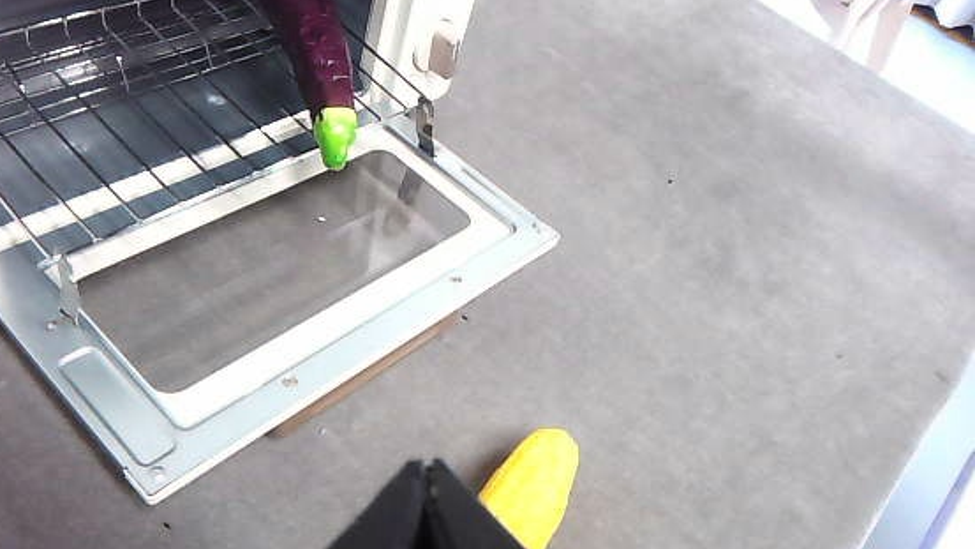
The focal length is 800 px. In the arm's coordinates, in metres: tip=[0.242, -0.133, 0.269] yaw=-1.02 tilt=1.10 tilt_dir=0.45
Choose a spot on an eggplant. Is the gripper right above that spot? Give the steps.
Eggplant: at (309, 50)
Going straight down, the gripper lands: below the image
Offset right in the image ≈ -0.040 m
Offset up in the image ≈ 0.366 m
Image right, in the arm's axes = (cos(yaw), sin(yaw)) = (cos(-1.02), sin(-1.02)) = (0.523, -0.852)
Image up, in the arm's axes = (-sin(yaw), cos(yaw)) = (0.852, 0.523)
Move = offset right · image right + offset up · image up = -0.040 · (0.523, -0.852) + 0.366 · (0.852, 0.523) = (0.291, 0.225) m
Goal = tip + move = (0.242, -0.133) + (0.291, 0.225) = (0.533, 0.092) m
Distance to move = √(0.291² + 0.225²) = 0.368 m
Lined up (within 0.02 m)? 0.368 ≥ 0.02, so no
